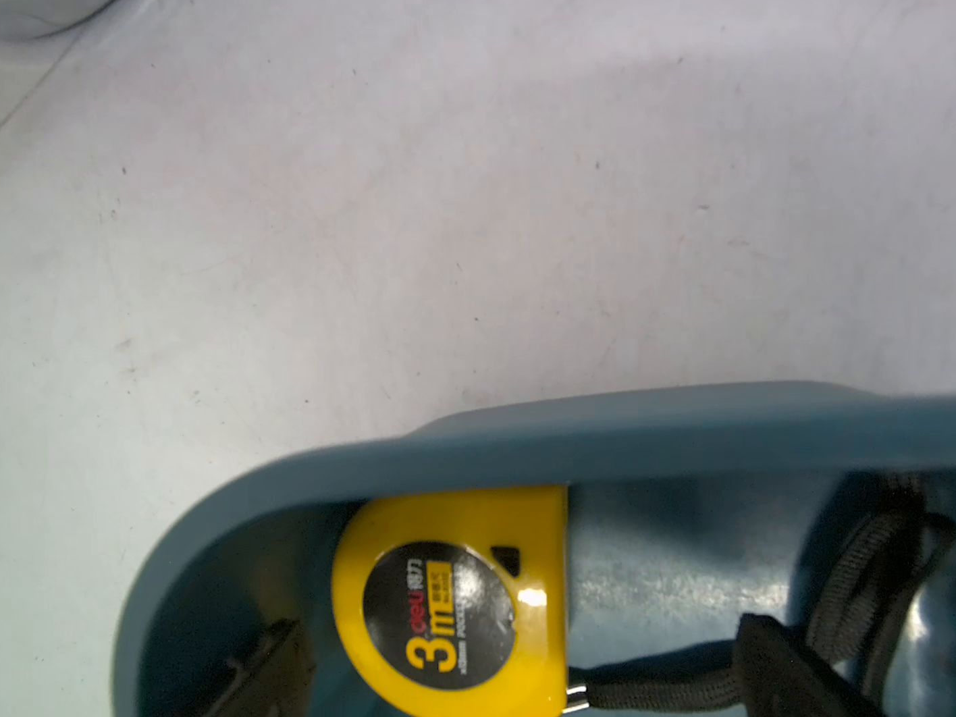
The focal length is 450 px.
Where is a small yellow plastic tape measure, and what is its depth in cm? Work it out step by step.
Pixel: (448, 566)
Edges: (333, 608), (564, 607)
Span in pixels = sqrt((564 - 333)**2 + (608 - 607)**2) = 231 px
Real span ~ 4.8 cm
Depth = focal length * real span / span in pixels = 450 * 4.8 / 231 = 9.4 cm
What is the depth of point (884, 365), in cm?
9.5
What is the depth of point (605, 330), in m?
0.104
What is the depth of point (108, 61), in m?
0.114
